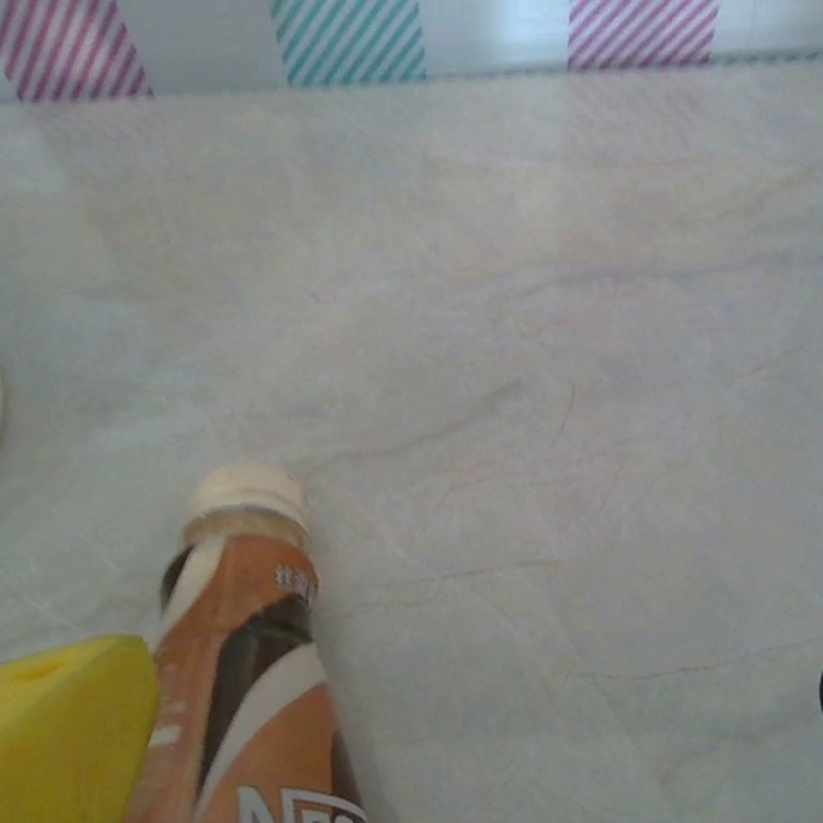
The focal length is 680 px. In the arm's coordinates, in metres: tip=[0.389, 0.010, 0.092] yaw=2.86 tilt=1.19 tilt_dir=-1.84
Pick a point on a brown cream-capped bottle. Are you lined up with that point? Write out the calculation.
Brown cream-capped bottle: at (247, 669)
Going straight down, the gripper lands at: (502, 804)
Offset right in the picture ≈ -0.049 m
Offset up in the picture ≈ 0.015 m
Picture right, in the arm's axes = (cos(yaw), sin(yaw)) = (cos(2.86), sin(2.86)) = (-0.961, 0.278)
Picture up, in the arm's axes = (-sin(yaw), cos(yaw)) = (-0.278, -0.961)
Move = offset right × picture right + offset up × picture up = -0.049 × (-0.961, 0.278) + 0.015 × (-0.278, -0.961) = (0.043, -0.028) m
Target = tip + move = (0.389, 0.010) + (0.043, -0.028) = (0.432, -0.018) m
Length of the move = √(0.043² + (-0.028)²) = 0.051 m
Lined up (within 0.02 m)? 0.051 ≥ 0.02, so no
